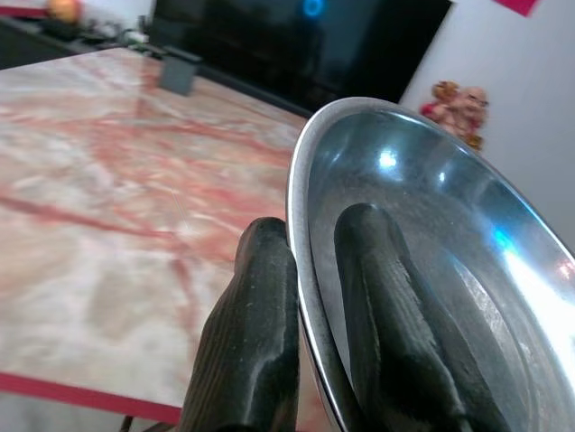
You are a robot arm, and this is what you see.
Checking: how far is the steel plate at (431, 261) from my camera right now? Reply in plain English. If something is missing from the image, reply "None".
The camera is separated from the steel plate at (431, 261) by 18.0 cm.
